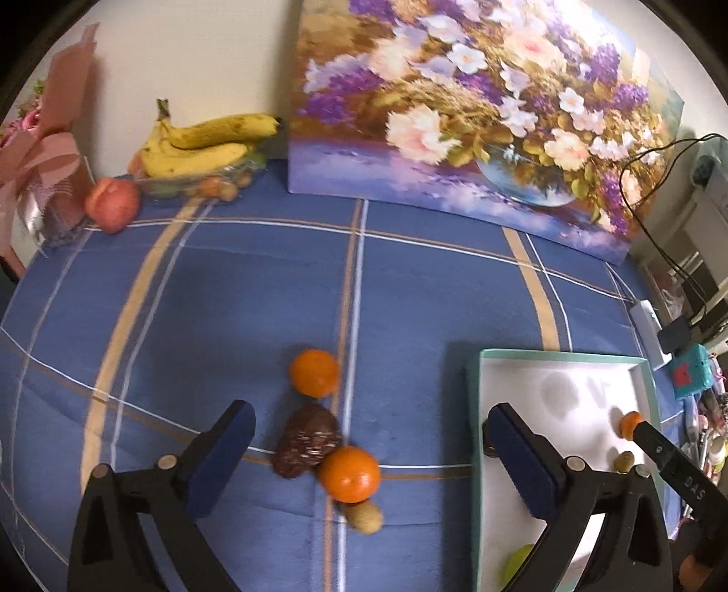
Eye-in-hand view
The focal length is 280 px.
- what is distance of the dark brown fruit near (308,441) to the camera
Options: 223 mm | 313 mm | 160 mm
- 160 mm
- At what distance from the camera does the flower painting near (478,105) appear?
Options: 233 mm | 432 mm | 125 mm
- 233 mm
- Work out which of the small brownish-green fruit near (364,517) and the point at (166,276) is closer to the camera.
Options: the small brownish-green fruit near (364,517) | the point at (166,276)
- the small brownish-green fruit near (364,517)
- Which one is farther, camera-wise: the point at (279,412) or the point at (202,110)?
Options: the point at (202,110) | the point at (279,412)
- the point at (202,110)
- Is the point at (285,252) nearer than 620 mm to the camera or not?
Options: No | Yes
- Yes
